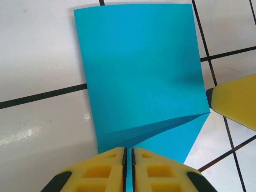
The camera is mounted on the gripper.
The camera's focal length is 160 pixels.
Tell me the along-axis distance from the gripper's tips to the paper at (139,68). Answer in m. 0.049 meters
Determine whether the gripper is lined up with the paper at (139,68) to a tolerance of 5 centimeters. Yes
